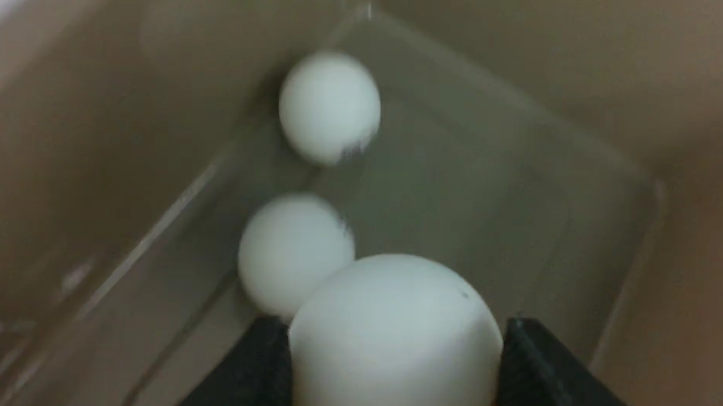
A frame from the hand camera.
Prompt: distance from camera to the spot at (578,281)? Report lengths in millimeters.
Response: ~285 millimeters

Prompt: What distance separates the spot at (608,164) from the camera? Report lengths in millimeters.
Response: ~322 millimeters

Prompt: What's the distance between the spot at (143,327) and the spot at (608,164)? Report lengths in millimeters.
Response: ~214 millimeters

Prompt: please estimate depth for the spot at (85,152)
Report lengths in millimeters.
Response: ~211 millimeters

Prompt: How much farther than the spot at (601,394) is the spot at (703,181) from the camera? Report lengths in millimeters.
Response: ~187 millimeters

Prompt: Report the depth value at the spot at (703,28). Report lengths in millimeters.
Response: ~263 millimeters

Prompt: Distance of the spot at (143,327) from the lens? Report lengths in millimeters.
Response: ~251 millimeters

